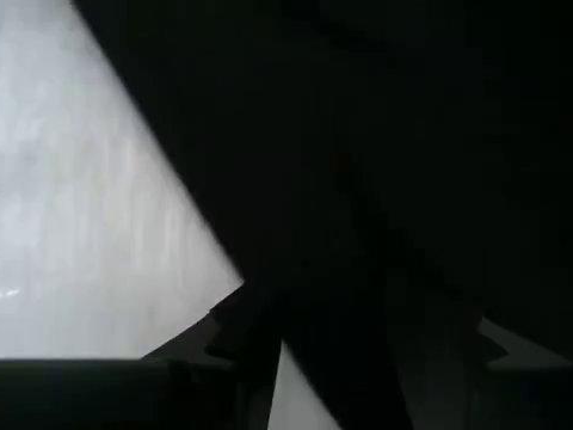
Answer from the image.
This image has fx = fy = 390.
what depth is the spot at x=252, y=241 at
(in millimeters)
About 126 millimeters

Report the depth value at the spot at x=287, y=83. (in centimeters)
About 13.7 centimeters

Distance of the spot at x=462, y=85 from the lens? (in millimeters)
About 133 millimeters

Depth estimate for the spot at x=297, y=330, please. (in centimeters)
About 11.9 centimeters

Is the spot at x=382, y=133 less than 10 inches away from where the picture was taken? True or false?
True

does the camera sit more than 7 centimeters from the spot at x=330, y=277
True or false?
True

